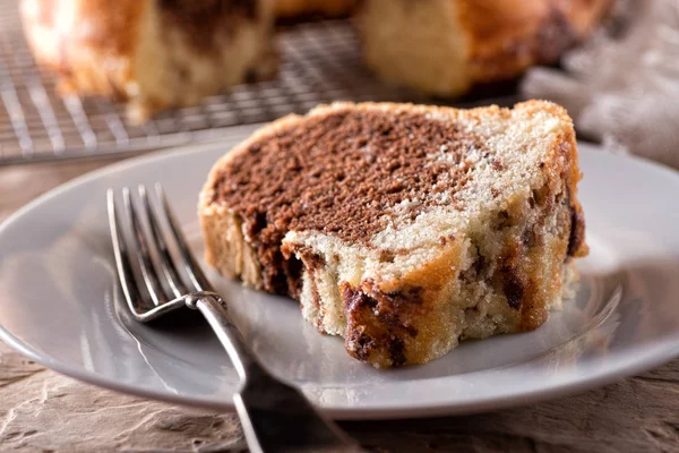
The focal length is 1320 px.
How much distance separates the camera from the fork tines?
0.365 m
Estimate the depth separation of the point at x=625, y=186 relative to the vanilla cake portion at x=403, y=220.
0.063 m
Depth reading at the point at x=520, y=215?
0.324 m
